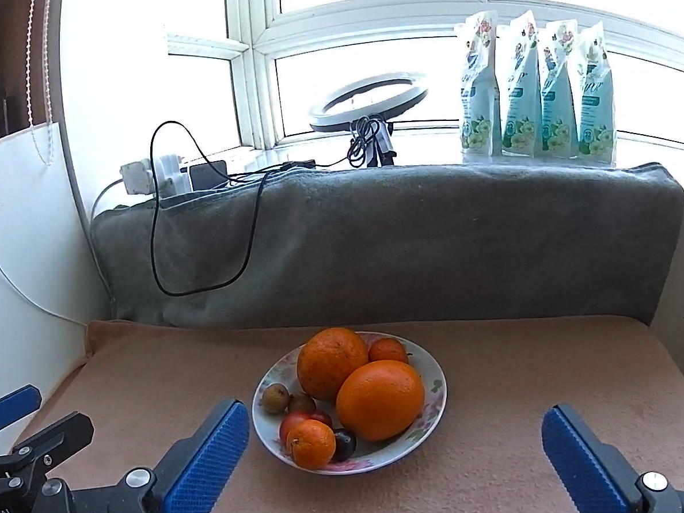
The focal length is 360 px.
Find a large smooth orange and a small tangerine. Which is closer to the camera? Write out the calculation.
Large smooth orange: at (380, 399), depth ≈ 26.6 cm
Small tangerine: at (387, 350), depth ≈ 33.0 cm
Compare the depths: 26.6 < 33.0
Closer: large smooth orange
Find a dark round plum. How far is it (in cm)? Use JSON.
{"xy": [343, 442], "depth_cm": 25.8}
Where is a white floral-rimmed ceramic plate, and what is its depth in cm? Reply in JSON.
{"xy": [432, 401], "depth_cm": 30.0}
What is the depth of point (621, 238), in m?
0.333
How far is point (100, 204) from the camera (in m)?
0.416
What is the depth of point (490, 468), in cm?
25.7
